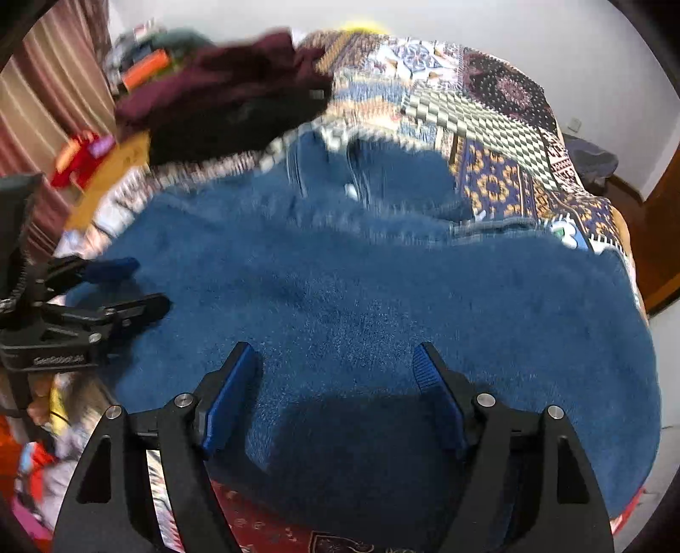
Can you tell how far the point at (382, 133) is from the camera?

27.9 cm.

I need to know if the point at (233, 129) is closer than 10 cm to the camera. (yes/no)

No.

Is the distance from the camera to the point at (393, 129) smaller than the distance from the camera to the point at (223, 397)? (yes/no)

No.

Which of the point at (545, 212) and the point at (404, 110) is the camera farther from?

The point at (404, 110).

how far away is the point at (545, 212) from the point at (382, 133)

22.6 cm.

